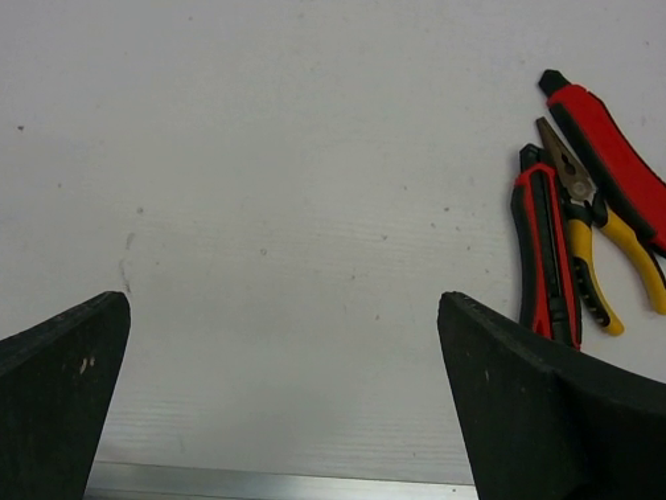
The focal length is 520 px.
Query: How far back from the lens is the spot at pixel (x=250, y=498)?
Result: Approximately 32.7 cm
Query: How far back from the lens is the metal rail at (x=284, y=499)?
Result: Approximately 32.9 cm
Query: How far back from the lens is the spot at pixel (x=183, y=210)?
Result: Approximately 35.3 cm
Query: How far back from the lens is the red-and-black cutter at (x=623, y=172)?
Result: Approximately 37.2 cm
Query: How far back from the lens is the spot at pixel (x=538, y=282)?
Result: Approximately 35.6 cm
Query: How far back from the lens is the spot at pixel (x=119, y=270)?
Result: Approximately 34.2 cm
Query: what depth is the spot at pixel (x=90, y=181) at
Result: Approximately 35.0 cm
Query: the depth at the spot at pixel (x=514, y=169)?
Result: Approximately 38.4 cm
